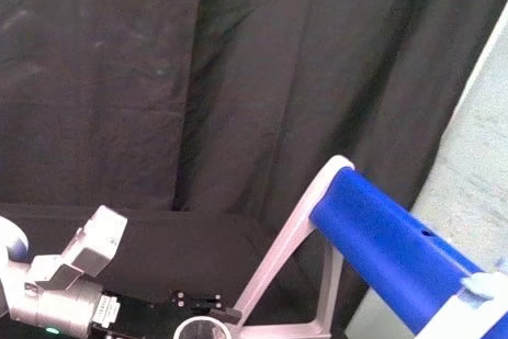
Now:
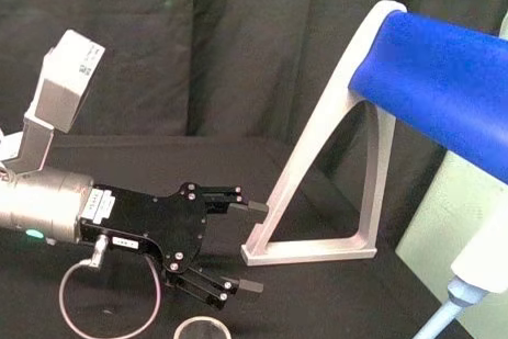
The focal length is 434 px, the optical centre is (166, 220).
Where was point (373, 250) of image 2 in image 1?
[328, 335]
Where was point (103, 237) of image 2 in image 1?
[109, 338]
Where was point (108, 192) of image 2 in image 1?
[114, 298]
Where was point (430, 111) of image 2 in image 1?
[366, 259]
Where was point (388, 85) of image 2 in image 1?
[338, 227]
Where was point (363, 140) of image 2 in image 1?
hidden
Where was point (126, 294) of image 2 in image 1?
out of view
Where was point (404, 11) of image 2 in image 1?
[352, 168]
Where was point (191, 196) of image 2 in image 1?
[180, 304]
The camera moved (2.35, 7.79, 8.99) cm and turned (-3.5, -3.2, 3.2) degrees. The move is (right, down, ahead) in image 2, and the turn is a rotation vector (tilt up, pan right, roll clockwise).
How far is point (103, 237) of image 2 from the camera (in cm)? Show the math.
Same point in image 1: (109, 338)
Lens distortion: small
Without the rotation = (109, 338) rotated by (3.5, 3.2, -3.2) degrees = (140, 312)
Disparity in y = 312 - 237 = 75 px
Pixels from centre = 312 - 220 = 92 px
Depth = (focal length * move down - pixels from centre * move ahead) / disparity = (434 * 7.79 - 92 * 8.99) / 75 = (3380.86 - 827.08) / 75 = 2553.78 / 75 = 34.1 cm
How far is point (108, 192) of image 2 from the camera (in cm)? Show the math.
Same point in image 1: (114, 298)
Lens distortion: small
Without the rotation = (114, 298) rotated by (3.5, 3.2, -3.2) degrees = (142, 273)
Disparity in y = 273 - 192 = 81 px
Pixels from centre = 273 - 220 = 53 px
Depth = (focal length * move down - pixels from centre * move ahead) / disparity = (434 * 7.79 - 53 * 8.99) / 81 = (3380.86 - 476.47) / 81 = 2904.39 / 81 = 35.9 cm
